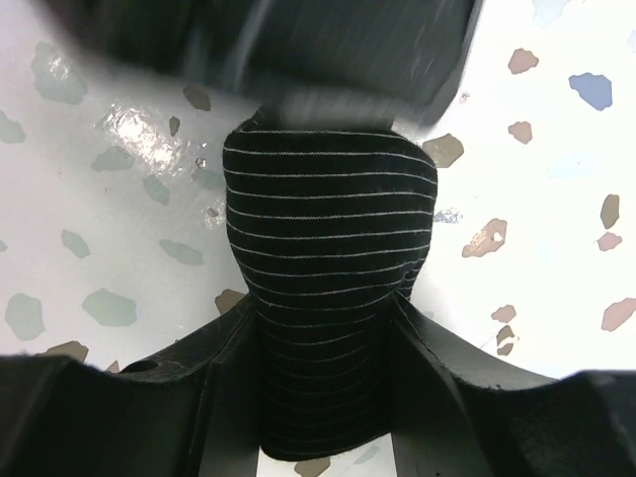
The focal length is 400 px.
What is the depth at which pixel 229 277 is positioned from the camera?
15.1cm

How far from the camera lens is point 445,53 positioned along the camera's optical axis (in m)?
0.075

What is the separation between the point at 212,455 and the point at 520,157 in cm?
14.0

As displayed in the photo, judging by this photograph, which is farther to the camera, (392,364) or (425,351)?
(392,364)

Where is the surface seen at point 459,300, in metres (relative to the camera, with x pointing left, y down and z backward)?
(-0.057, 0.025, -0.159)

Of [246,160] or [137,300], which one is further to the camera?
[137,300]

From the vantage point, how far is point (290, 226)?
10.0cm

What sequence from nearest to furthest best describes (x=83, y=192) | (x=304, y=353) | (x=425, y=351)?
1. (x=425, y=351)
2. (x=304, y=353)
3. (x=83, y=192)

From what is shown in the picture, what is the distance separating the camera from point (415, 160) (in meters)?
0.106

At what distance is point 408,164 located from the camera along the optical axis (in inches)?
4.09

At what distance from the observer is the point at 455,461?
6.5cm

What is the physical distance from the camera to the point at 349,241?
10.1 cm

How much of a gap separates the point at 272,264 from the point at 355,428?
5.6 cm

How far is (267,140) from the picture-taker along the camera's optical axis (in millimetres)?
96

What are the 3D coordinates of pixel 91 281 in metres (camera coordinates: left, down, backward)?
(0.083, 0.016, -0.148)

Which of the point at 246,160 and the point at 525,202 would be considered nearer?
the point at 246,160

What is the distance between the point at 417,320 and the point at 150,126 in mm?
108

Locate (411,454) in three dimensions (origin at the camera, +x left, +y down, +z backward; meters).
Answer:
(-0.022, 0.050, -0.090)

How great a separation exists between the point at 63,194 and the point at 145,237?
31 mm

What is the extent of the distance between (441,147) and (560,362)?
0.359ft

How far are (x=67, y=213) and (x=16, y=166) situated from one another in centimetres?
2.1

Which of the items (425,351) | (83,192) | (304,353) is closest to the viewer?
(425,351)

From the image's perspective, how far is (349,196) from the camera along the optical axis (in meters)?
0.099
